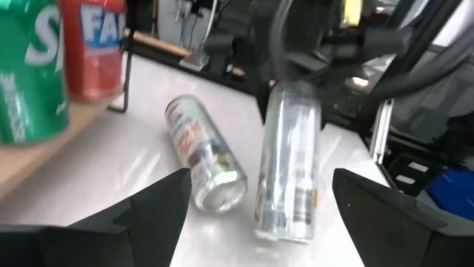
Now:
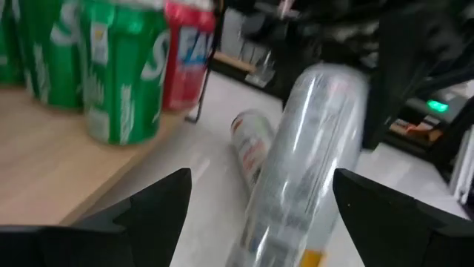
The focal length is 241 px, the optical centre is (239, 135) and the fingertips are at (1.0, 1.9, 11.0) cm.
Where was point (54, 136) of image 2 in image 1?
out of view
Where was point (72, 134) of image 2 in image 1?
out of view
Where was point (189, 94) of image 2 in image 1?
[106, 81]
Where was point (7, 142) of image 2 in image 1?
out of view
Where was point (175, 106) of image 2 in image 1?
[92, 96]
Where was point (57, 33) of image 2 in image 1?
out of view
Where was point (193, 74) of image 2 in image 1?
[108, 58]
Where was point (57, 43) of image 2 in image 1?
out of view
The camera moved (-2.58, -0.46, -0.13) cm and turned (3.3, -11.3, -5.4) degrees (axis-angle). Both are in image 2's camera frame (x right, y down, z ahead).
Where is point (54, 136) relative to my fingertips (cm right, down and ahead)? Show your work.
Same point in image 1: out of view, so can't triangulate
Depth: about 20.5 cm
Right of the camera: about -16.0 cm
Down from the camera: about 0.1 cm
Offset = (right, down, depth) - fingertips = (-16.0, 0.1, 20.5) - (1.0, 1.9, 11.0) = (-17.0, -1.8, 9.5) cm
Between the fingers? no
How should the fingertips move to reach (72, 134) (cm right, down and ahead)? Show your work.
Same point in image 1: out of view, so can't triangulate
Depth: about 21.4 cm
Right of the camera: about -15.0 cm
Down from the camera: about -0.1 cm
Offset = (right, down, depth) - fingertips = (-15.0, -0.1, 21.4) - (1.0, 1.9, 11.0) = (-16.0, -2.0, 10.4) cm
Between the fingers? no
